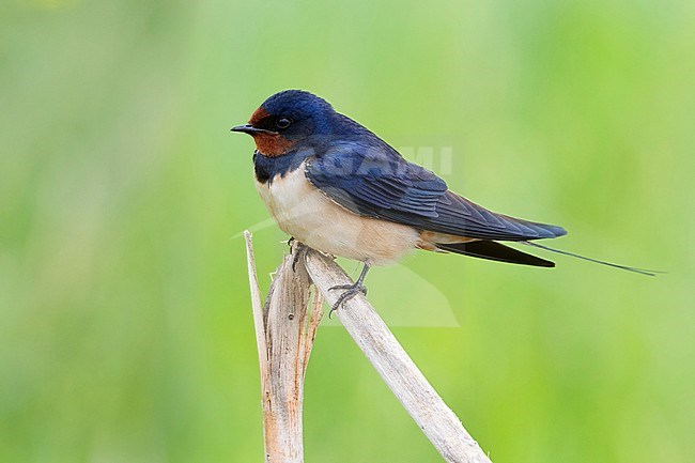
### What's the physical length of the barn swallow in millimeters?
approximately 183 mm

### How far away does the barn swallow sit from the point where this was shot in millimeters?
approximately 612 mm

